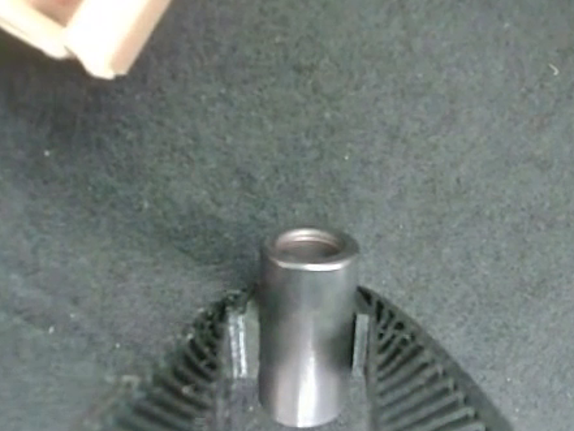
Let me know the length of the sleeve. Give it in millimetres.
Answer:
41 millimeters
How much is the width of the sleeve in millimetres?
Answer:
19 millimeters
Find the distance between the sleeve and the camera. Give it in millimetres.
Answer:
117 millimeters
